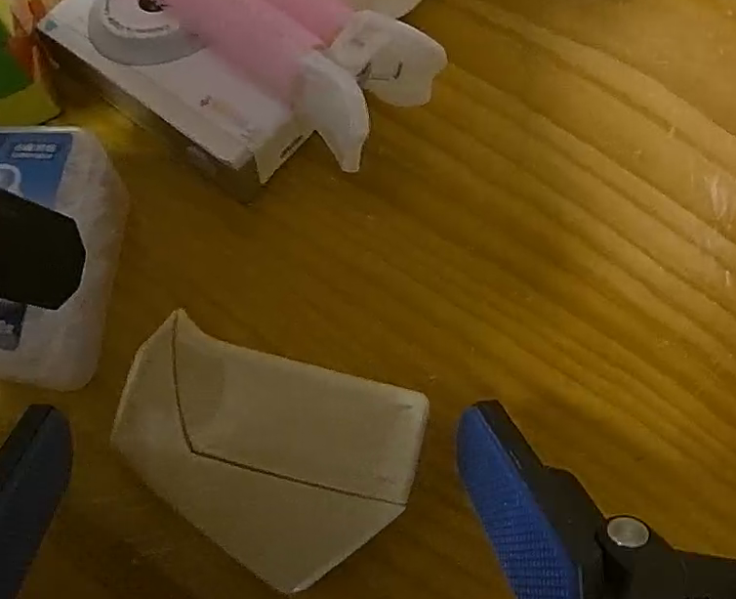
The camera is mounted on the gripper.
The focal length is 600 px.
Along the viewing direction, how far away is the white wedge @ (272,459)? Use mm. Roughly is fine. Not visible? Then just say can't see it.
112 millimeters or so.

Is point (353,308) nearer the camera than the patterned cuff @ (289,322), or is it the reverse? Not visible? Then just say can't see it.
can't see it

